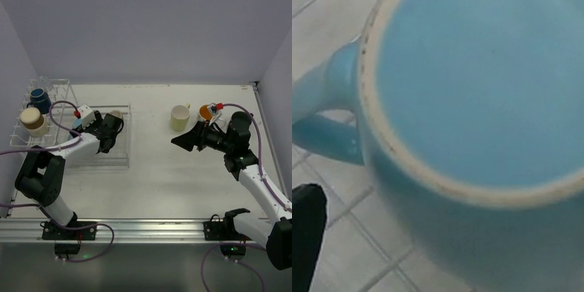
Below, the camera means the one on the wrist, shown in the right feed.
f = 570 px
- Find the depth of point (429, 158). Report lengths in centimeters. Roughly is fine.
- About 10cm
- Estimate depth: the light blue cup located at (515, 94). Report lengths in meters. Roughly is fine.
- About 0.10m
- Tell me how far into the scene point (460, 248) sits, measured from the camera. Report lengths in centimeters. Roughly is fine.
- About 12cm
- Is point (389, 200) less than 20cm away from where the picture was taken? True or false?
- True
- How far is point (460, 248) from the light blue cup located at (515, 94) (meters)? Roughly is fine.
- About 0.04m
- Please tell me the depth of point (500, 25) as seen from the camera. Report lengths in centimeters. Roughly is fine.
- About 10cm
